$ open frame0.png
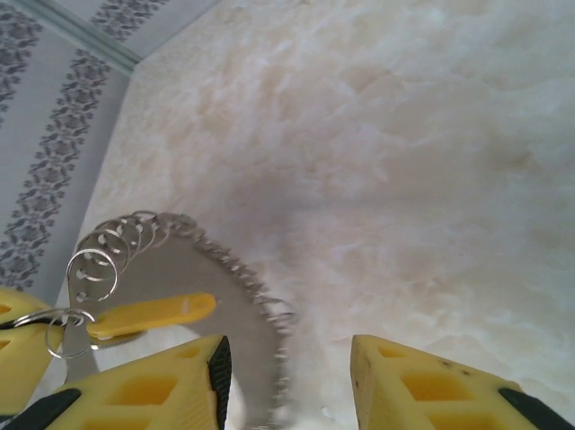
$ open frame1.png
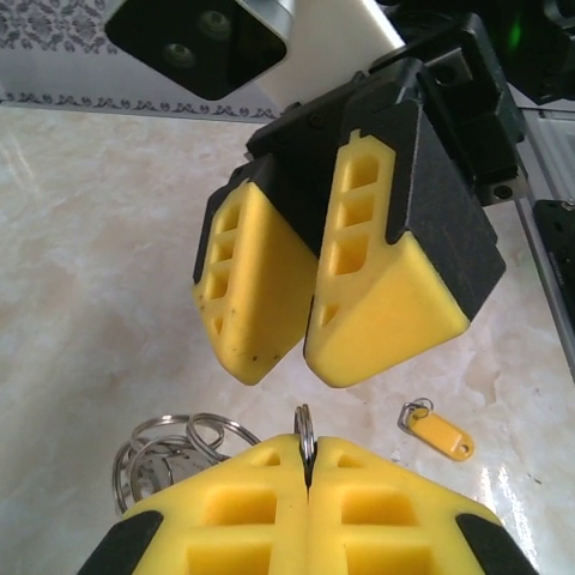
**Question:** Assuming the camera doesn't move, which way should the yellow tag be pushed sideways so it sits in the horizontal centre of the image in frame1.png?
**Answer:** left

